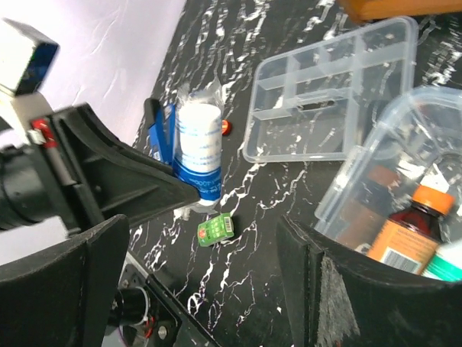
To come in line with the gripper, should the orange cap at <441, 202> be moved right or left in this photo?

Left

to avoid bumping into the orange label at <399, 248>, should the gripper go left or right?

Left

